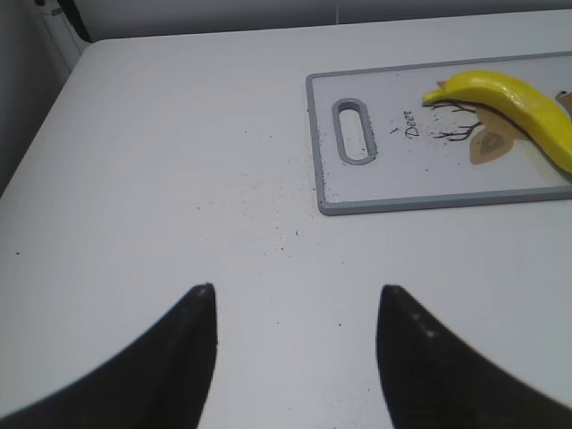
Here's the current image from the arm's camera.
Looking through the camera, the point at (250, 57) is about 615 millimeters away.
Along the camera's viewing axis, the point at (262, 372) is 338 millimeters out.
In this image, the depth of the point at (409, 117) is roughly 504 millimeters.
